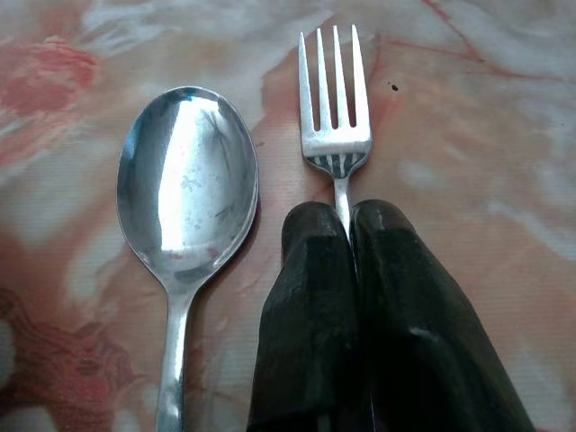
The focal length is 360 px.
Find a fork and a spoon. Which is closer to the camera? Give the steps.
Fork: pixel (337, 150), depth ≈ 12.7 cm
Spoon: pixel (186, 188), depth ≈ 10.1 cm
Depths: 10.1 < 12.7
Closer to the camera: spoon
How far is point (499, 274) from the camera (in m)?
0.108
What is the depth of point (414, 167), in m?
0.125
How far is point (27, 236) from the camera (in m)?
0.109
